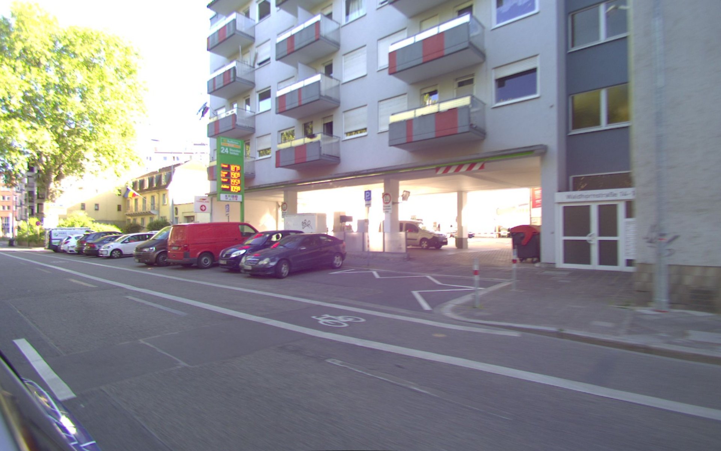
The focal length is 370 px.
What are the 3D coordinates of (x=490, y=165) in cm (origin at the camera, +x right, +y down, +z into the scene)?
(515, -215, 1416)

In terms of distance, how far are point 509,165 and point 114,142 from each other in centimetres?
4792

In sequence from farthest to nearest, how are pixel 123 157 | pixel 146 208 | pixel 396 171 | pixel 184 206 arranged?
pixel 146 208, pixel 184 206, pixel 123 157, pixel 396 171

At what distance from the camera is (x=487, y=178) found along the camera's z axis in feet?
59.6

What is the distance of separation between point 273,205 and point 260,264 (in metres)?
19.7

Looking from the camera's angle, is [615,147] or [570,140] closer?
[615,147]

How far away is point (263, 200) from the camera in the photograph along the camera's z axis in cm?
3037

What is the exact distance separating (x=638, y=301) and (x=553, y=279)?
3133 millimetres

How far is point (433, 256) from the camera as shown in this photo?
17.2 m

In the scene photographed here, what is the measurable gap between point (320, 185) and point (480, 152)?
9.45 meters

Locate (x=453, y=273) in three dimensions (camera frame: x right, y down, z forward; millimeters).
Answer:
(3248, 1575, 12348)

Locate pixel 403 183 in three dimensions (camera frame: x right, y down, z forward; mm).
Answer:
(2593, -2105, 20219)

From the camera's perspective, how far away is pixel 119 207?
215ft

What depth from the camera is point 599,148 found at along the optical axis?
1254cm

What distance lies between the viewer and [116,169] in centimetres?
4697

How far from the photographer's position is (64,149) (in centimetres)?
4491

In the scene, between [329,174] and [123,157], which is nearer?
[329,174]

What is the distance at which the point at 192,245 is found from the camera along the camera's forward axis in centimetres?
1541

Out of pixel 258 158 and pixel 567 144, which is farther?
pixel 258 158

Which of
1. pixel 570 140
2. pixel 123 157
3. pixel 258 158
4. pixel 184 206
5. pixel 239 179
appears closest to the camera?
pixel 570 140

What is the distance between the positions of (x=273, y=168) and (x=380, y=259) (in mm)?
9393

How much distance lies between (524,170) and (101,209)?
68489 millimetres

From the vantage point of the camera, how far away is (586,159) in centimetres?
1277
